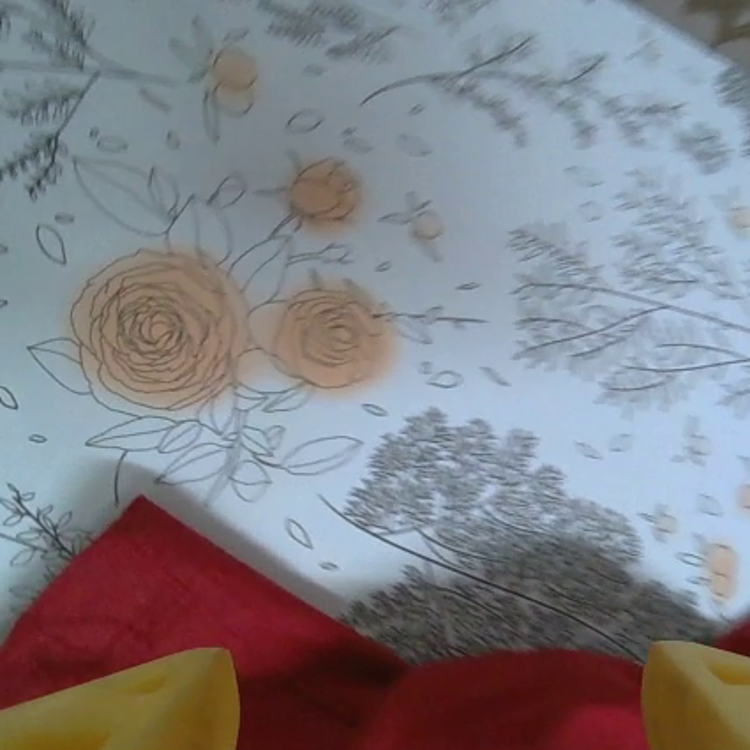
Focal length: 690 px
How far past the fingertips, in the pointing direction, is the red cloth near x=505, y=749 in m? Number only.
0.034
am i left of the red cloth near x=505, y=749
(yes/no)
Yes
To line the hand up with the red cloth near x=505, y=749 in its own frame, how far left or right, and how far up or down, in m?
0.015 right; 0.057 down
